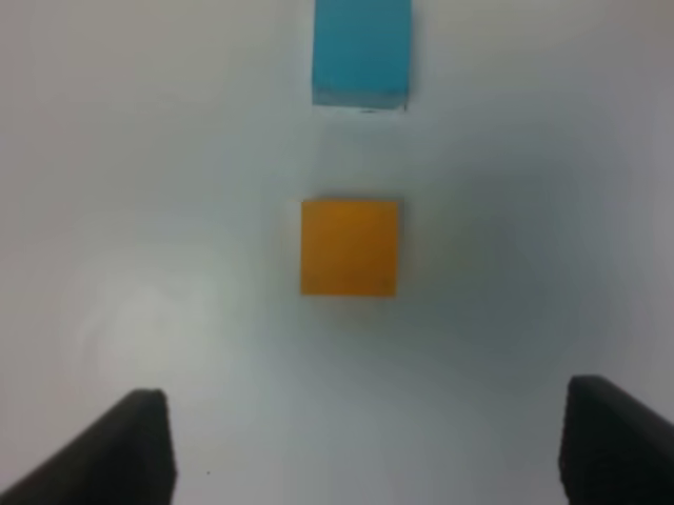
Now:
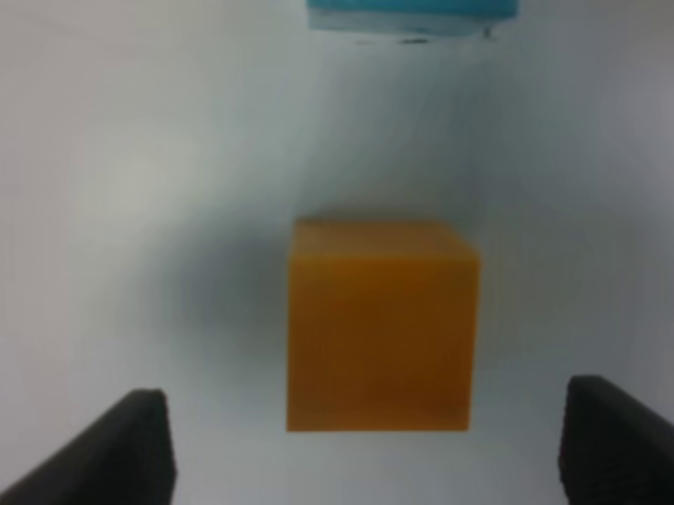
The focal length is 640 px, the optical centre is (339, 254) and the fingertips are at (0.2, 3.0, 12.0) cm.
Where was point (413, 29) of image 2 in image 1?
[366, 105]
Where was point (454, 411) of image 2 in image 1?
[387, 285]
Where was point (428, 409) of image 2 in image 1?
[373, 283]
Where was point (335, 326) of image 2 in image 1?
[325, 238]
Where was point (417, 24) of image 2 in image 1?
[368, 103]
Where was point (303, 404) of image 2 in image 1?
[309, 279]
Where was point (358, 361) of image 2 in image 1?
[337, 257]
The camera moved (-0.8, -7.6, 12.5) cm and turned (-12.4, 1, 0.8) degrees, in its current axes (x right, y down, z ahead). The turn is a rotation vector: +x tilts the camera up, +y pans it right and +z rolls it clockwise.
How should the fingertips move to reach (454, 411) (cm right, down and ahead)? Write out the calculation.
In image 1: (387, 285)
Lens distortion: small
Corrected for the turn = (387, 285) rotated by (12.4, -1, -0.8) degrees = (376, 145)
Shift in y = 145 - 411 = -266 px
Pixels from centre = 145 - 254 = -109 px
Depth = (focal length * move down - pixels from centre * move ahead) / shift = (640 * (-7.6) - (-109) * 12.5) / (-266) = (-4864 - (-1362.5)) / (-266) = -3501.5 / (-266) = 13.2 cm
Right of the camera = (x - centre x) * depth / focal length = (454 - 339) * 13.2 / 640 = 2.4 cm
Down from the camera = (y - centre y) * depth / focal length = (411 - 254) * 13.2 / 640 = 3.2 cm
From the fingertips = (right, down, depth) - fingertips = (2.4, 3.2, 13.2) - (0.2, 3.0, 12.0) = (2.2, 0.2, 1.2) cm
Between the fingers? maybe
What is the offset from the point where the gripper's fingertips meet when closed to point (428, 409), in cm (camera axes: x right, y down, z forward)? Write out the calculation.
In image 1: (373, 283)
Lens distortion: small
Corrected for the turn = (373, 283) rotated by (12.4, -1, -0.8) degrees = (362, 143)
Shift in y = 143 - 409 = -266 px
Pixels from centre = 143 - 254 = -111 px
Depth = (focal length * move down - pixels from centre * move ahead) / shift = (640 * (-7.6) - (-111) * 12.5) / (-266) = (-4864 - (-1387.5)) / (-266) = -3476.5 / (-266) = 13.1 cm
Right of the camera = (x - centre x) * depth / focal length = (428 - 339) * 13.1 / 640 = 1.8 cm
Down from the camera = (y - centre y) * depth / focal length = (409 - 254) * 13.1 / 640 = 3.2 cm
From the fingertips = (right, down, depth) - fingertips = (1.8, 3.2, 13.1) - (0.2, 3.0, 12.0) = (1.6, 0.2, 1.1) cm
Between the fingers? maybe
